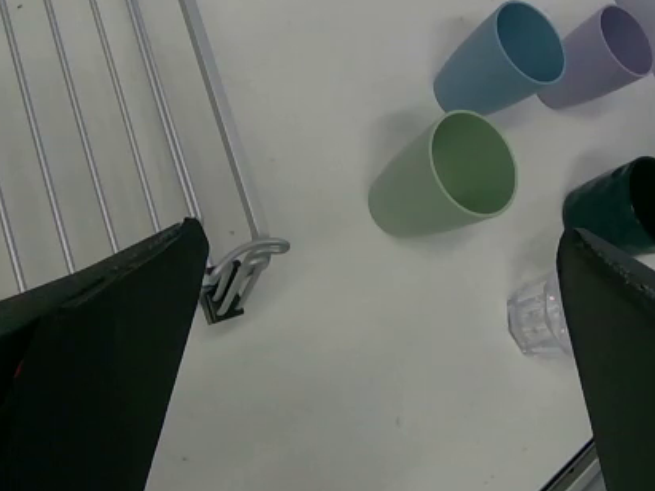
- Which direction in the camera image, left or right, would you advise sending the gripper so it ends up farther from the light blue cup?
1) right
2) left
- 2
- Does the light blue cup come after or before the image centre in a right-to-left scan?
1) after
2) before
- 2
